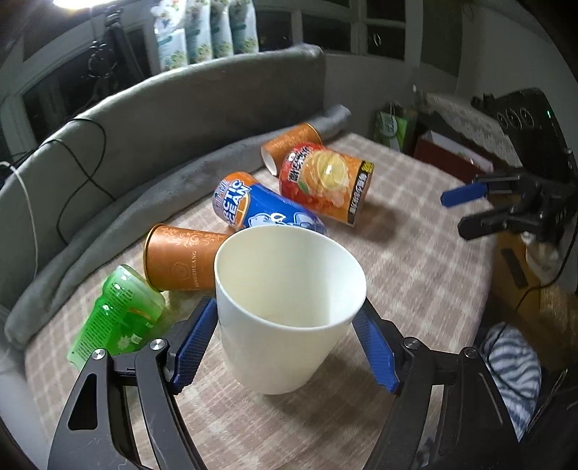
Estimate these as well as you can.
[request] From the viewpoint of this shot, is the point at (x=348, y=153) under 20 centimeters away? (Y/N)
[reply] N.
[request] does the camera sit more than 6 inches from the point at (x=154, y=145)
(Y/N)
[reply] Y.
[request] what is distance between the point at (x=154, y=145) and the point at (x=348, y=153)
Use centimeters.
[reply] I'd say 33.8 centimeters.
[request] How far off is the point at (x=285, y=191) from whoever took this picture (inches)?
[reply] Approximately 9.9 inches.
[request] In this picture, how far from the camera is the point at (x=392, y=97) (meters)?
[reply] 0.646 meters from the camera.
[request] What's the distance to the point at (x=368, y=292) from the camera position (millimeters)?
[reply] Around 206 millimeters.
